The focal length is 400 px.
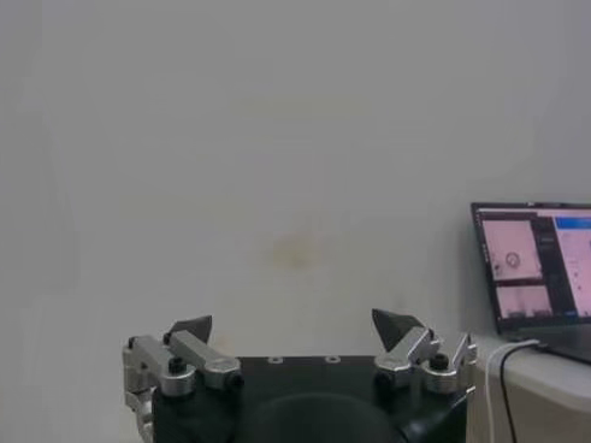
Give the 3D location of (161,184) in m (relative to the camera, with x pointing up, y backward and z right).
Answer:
(0.065, -0.695, -0.238)

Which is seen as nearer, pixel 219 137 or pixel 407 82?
pixel 219 137

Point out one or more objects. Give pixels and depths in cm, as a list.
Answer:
- laptop (562,258): 80.1 cm

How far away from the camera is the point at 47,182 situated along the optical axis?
2.172 feet

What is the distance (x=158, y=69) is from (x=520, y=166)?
0.756 m

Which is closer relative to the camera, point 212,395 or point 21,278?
point 212,395

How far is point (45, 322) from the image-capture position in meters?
0.656

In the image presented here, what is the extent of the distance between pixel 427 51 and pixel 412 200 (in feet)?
1.029

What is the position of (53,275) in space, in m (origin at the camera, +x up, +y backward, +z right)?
(-0.093, -0.666, -0.423)

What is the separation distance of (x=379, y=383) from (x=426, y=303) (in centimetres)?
67.5

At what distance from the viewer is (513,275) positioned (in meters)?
0.758

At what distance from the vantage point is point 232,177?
72.1 centimetres

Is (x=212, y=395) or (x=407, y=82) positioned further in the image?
(x=407, y=82)

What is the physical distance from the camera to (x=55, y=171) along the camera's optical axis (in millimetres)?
665

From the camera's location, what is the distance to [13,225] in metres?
0.660

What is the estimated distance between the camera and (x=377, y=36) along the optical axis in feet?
2.649

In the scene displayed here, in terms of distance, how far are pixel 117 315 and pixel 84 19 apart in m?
0.527

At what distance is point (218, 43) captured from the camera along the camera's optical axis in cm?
73.5
